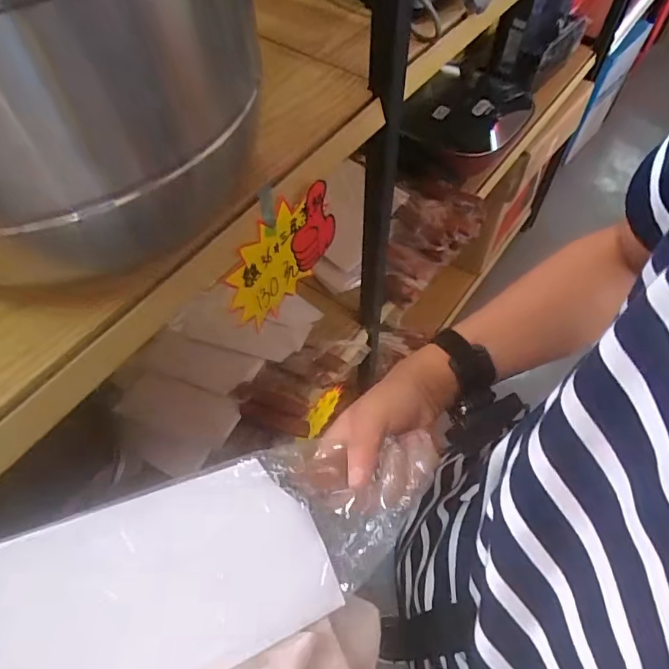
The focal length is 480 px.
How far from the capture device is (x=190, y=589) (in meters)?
0.272

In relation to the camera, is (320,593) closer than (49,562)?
No

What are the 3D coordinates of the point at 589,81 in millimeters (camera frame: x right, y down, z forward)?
(770, -762, 1459)

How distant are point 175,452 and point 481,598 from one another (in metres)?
0.589

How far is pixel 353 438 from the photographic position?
33.5cm

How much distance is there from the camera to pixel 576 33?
4.234 feet

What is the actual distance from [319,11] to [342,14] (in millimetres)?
32

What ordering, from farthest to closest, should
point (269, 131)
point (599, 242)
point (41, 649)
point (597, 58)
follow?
point (597, 58)
point (269, 131)
point (599, 242)
point (41, 649)

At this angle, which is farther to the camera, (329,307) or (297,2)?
(329,307)

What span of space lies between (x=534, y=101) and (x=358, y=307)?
2.728ft

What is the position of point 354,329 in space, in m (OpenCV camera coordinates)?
(0.039, -0.009, 0.931)

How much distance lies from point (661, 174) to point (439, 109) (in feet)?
2.753

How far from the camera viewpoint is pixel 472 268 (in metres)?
1.762

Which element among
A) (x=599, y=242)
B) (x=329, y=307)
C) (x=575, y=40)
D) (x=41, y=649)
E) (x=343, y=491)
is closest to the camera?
(x=41, y=649)

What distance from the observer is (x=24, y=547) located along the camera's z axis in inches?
9.96

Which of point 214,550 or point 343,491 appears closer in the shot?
point 214,550

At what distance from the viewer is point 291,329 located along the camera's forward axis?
0.906 m

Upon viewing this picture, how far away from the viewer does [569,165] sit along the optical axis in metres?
2.404

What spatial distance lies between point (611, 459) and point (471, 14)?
610 millimetres

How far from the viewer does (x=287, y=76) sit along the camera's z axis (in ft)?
1.848

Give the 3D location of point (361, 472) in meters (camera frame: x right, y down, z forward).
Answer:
(0.018, 0.092, 0.319)

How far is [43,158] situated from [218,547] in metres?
0.283

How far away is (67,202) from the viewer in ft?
1.179
